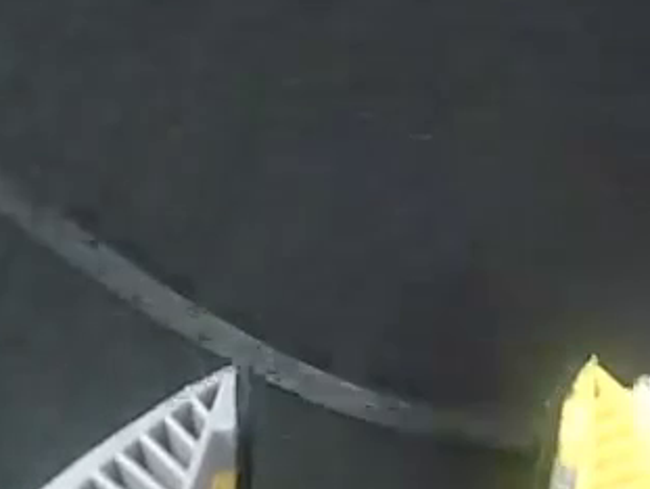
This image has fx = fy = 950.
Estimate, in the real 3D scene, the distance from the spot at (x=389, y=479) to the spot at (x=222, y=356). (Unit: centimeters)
Approximately 3.9 cm.
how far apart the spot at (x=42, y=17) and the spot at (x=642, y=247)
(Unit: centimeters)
Approximately 13.6 cm.
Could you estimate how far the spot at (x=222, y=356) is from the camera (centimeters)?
Approximately 18.2 cm.
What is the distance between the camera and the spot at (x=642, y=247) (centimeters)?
Approximately 18.0 cm.
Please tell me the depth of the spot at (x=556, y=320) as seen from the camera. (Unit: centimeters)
Approximately 17.8 cm.
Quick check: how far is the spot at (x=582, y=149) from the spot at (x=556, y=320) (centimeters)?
Approximately 3.6 cm.
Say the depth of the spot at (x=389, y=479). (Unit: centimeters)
Approximately 17.2 cm.
